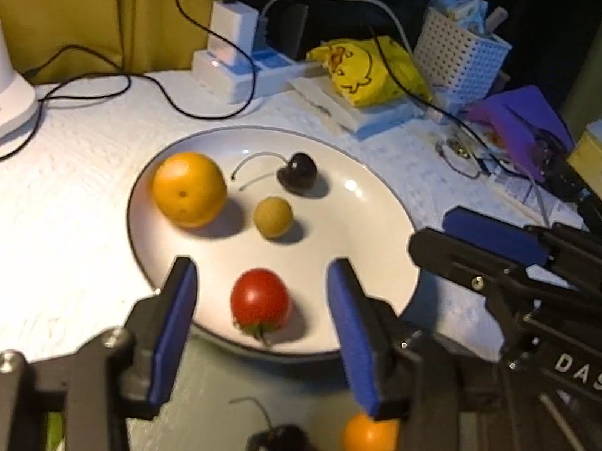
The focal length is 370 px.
If you could just squeeze the white basket at pixel column 455, row 59 through an opening, would the red tomato at pixel column 260, row 297 make it through that same opening?
yes

Is the statement that the red tomato at pixel column 260, row 297 outsizes the white basket at pixel column 455, row 59 in real life untrue?
yes

